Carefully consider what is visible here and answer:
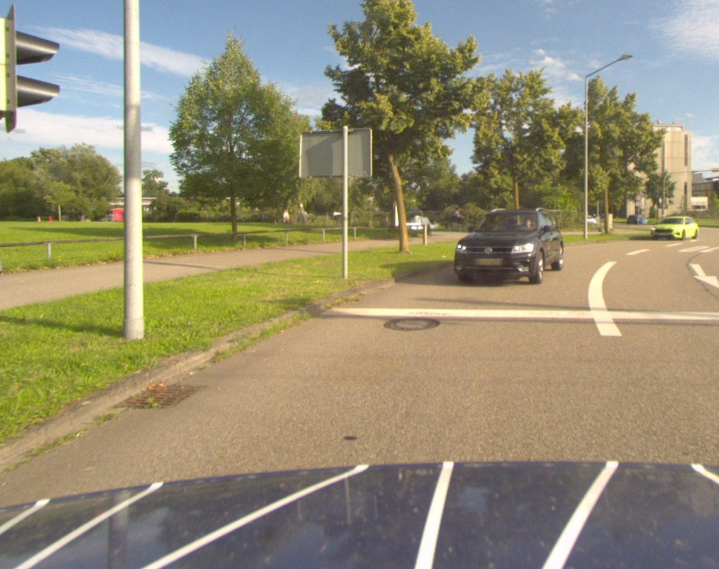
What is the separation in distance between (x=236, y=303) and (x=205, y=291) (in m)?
1.62

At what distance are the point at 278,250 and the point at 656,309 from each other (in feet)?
49.6

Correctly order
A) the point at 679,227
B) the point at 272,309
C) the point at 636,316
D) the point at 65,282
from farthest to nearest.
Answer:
the point at 679,227, the point at 65,282, the point at 272,309, the point at 636,316

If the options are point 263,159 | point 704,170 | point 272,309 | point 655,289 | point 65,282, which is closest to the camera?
point 272,309

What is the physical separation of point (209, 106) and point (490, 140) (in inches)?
489

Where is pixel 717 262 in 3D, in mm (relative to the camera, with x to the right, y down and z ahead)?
(11042, -560, 13301)

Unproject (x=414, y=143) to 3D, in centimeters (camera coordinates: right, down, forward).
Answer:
(224, -558, 1877)

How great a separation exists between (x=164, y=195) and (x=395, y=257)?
63.8 metres

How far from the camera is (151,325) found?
766 centimetres

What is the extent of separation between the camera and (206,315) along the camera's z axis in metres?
8.03

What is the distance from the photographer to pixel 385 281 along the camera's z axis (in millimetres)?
11115

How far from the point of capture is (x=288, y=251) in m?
19.8

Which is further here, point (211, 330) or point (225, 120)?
point (225, 120)

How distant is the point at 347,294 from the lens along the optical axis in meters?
9.69

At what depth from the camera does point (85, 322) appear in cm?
817

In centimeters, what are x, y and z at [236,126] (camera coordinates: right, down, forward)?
(-561, -746, 2352)

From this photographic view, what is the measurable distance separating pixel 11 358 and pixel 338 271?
817cm

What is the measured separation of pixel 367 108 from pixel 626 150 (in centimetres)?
2238

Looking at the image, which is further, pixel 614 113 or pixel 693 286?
pixel 614 113

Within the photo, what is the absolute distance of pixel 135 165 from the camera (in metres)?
6.24

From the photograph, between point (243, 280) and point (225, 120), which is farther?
point (225, 120)

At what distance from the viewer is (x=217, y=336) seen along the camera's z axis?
6.86 m

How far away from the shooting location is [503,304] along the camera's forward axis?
856 centimetres
